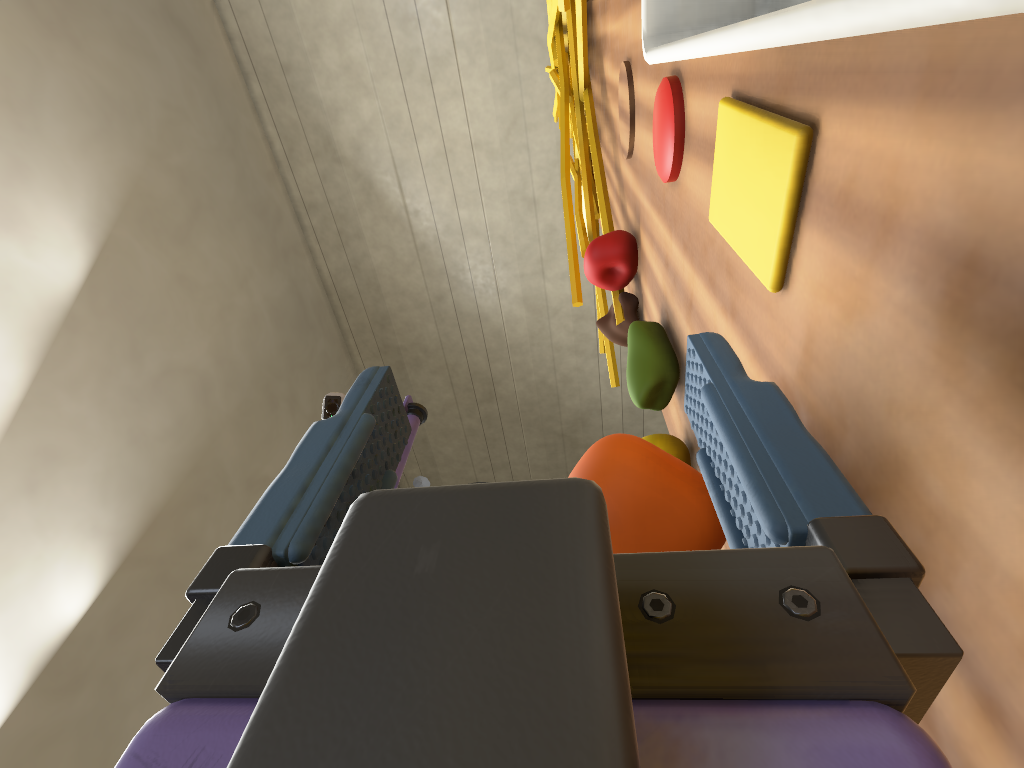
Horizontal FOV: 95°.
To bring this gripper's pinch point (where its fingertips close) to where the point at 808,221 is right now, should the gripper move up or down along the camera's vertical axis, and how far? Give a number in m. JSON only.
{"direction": "up", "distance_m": 0.059}

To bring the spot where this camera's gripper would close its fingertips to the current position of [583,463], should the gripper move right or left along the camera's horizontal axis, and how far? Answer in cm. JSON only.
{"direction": "right", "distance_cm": 2.2}

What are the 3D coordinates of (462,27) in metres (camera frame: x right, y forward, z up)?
(-0.319, 3.034, 2.295)

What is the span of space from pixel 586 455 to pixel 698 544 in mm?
56

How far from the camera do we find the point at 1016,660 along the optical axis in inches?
3.95

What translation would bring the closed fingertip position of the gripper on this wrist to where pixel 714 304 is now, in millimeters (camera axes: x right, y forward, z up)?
(116, 131, 49)

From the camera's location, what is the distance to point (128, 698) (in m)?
2.101

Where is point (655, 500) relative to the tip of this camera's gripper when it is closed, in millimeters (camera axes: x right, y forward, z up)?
(47, 23, -44)

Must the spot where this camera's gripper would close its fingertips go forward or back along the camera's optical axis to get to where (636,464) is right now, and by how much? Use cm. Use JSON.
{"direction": "forward", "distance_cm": 3.0}

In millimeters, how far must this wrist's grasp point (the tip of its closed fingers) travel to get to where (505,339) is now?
4103

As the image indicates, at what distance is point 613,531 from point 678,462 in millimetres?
42

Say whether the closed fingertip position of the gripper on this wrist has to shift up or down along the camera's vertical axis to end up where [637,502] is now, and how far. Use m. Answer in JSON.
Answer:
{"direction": "down", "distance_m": 0.045}

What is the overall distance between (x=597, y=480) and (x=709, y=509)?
44mm

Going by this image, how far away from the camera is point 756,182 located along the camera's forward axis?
19.6 cm

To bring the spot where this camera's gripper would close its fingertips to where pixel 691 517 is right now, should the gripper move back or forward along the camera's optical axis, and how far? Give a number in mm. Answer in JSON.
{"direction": "forward", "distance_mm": 22}

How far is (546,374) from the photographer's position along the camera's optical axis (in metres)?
4.411

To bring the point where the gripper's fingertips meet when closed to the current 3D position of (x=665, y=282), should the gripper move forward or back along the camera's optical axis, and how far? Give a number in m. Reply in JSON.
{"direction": "forward", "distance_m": 0.272}

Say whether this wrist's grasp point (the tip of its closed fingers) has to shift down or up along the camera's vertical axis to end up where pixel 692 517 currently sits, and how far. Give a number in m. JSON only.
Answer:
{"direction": "down", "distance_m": 0.050}

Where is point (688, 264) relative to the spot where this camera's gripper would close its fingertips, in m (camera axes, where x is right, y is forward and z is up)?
(0.120, 0.185, 0.088)

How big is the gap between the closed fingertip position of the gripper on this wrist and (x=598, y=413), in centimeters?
454.2
